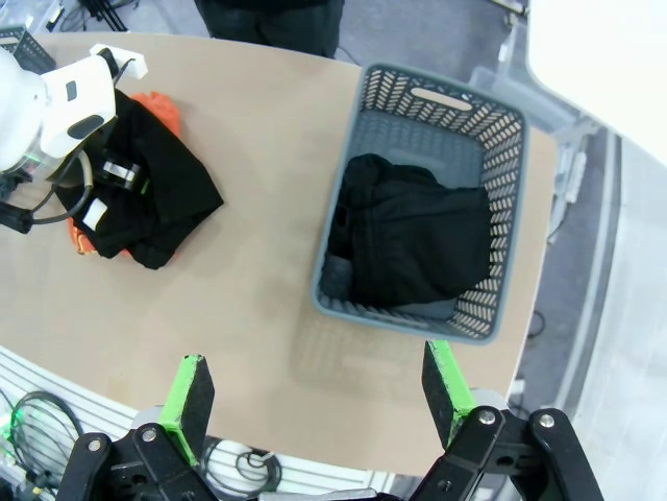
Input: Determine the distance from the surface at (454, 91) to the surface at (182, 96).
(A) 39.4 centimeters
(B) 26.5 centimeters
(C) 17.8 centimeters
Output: A
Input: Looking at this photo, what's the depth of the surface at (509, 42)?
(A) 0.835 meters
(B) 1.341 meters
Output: B
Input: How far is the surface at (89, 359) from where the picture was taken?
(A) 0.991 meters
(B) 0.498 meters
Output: B
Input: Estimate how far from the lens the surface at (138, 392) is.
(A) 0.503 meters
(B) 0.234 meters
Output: A
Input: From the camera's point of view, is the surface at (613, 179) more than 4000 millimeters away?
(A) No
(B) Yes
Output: A
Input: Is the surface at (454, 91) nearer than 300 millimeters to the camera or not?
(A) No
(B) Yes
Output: A
